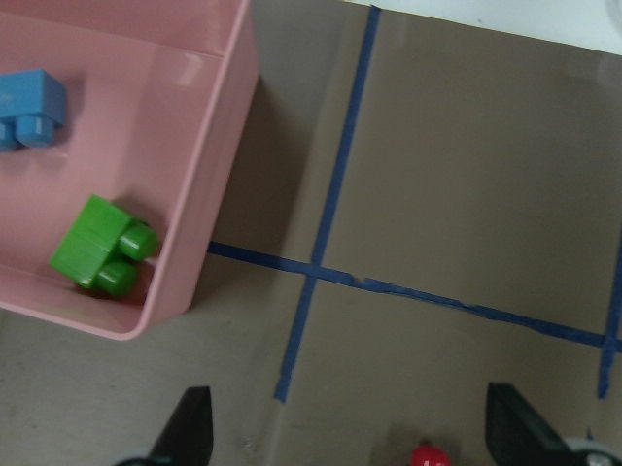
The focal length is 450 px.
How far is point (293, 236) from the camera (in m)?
0.37
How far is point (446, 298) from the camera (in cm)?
35.6
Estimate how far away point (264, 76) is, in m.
0.39
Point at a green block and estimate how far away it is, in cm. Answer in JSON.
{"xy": [98, 251], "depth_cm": 34.0}
